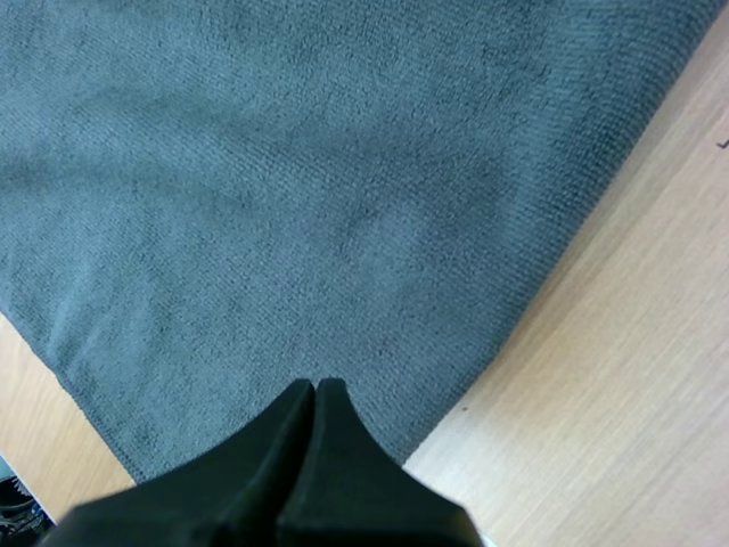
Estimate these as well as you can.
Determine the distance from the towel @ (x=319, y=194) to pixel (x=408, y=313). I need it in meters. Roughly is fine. About 0.06 m.
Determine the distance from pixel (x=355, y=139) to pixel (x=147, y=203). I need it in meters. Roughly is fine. About 0.10 m.
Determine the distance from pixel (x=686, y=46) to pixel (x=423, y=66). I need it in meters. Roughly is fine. About 0.08 m.
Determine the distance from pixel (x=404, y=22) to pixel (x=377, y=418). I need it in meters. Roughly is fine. About 0.14 m.
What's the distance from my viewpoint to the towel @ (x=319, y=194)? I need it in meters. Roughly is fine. About 0.17 m.
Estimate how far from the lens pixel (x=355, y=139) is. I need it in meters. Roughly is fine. About 0.16 m.
